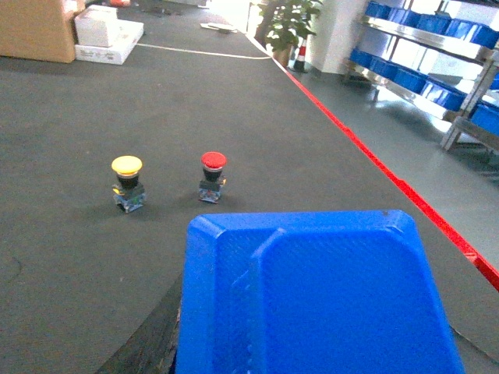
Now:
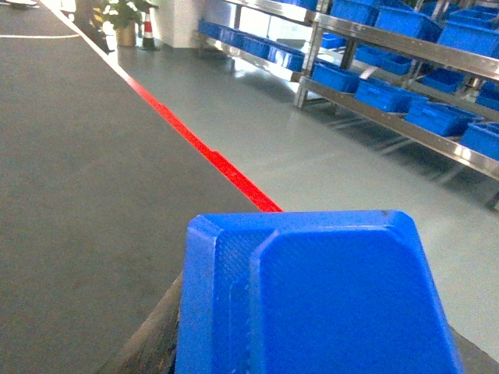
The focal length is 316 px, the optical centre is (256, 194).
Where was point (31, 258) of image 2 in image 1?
hidden
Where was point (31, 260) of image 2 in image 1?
hidden
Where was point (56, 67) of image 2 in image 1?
[257, 83]
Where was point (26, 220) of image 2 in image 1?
[261, 204]
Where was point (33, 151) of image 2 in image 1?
[254, 150]
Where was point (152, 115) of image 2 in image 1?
[338, 135]
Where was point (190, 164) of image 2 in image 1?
[379, 187]
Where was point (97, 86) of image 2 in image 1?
[289, 102]
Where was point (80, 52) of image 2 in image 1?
[272, 72]
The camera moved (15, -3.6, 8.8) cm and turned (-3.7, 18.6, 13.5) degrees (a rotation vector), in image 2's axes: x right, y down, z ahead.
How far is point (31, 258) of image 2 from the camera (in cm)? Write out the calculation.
Same point in image 1: hidden, so can't triangulate
Depth ~ 37.9 cm
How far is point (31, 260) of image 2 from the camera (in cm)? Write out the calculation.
Same point in image 1: hidden, so can't triangulate
Depth ~ 37.7 cm
